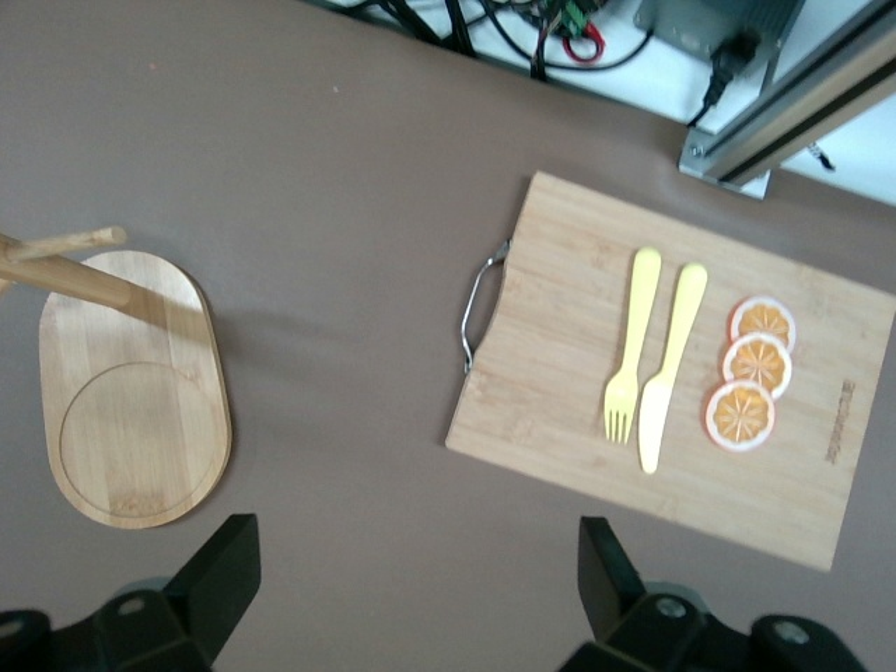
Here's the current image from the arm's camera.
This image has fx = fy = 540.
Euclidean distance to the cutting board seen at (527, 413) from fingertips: 276 millimetres
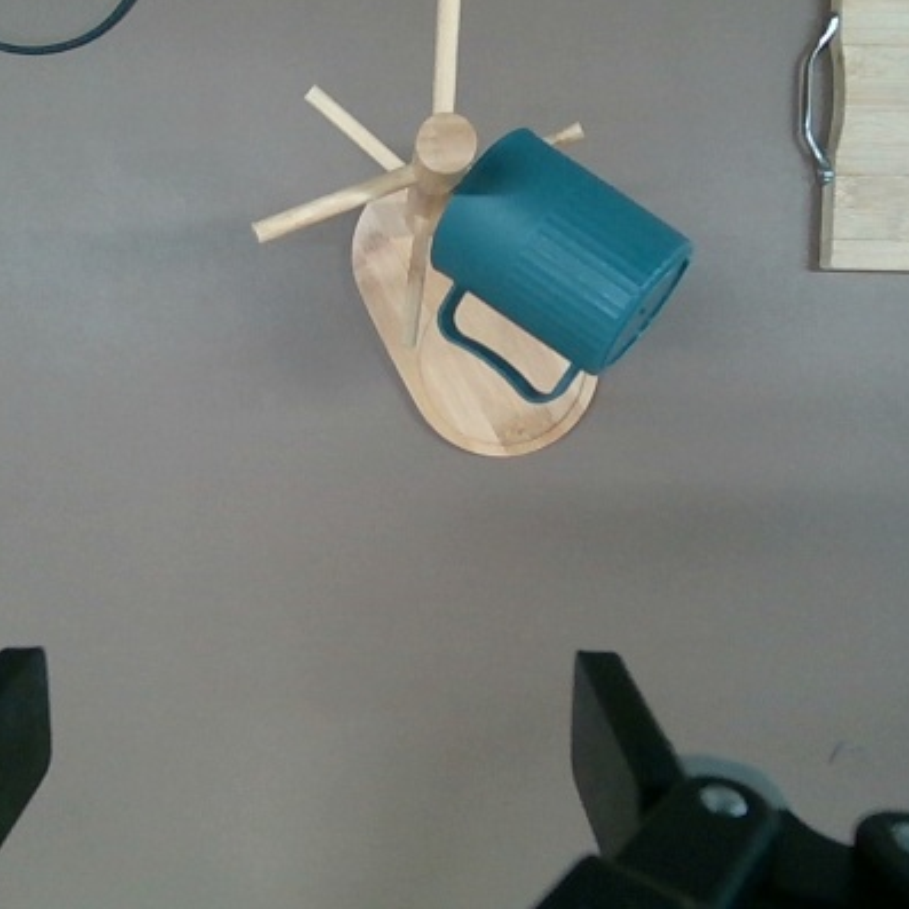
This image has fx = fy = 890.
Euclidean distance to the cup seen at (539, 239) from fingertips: 273 millimetres
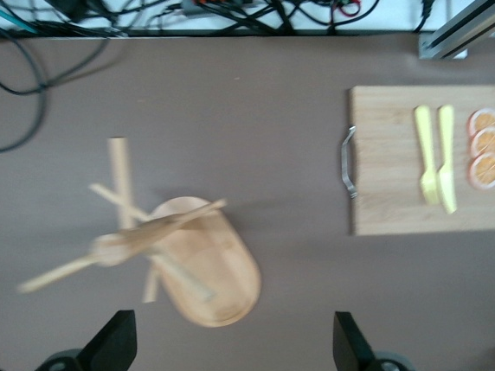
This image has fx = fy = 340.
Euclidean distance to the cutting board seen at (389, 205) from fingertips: 442 millimetres
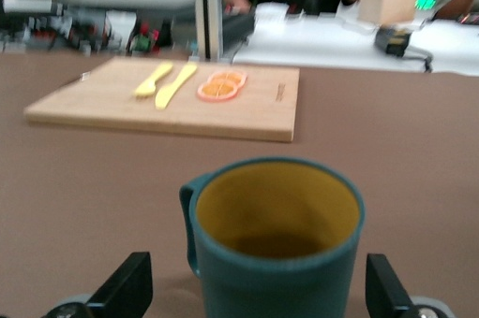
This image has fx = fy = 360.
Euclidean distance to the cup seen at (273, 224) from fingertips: 47 millimetres
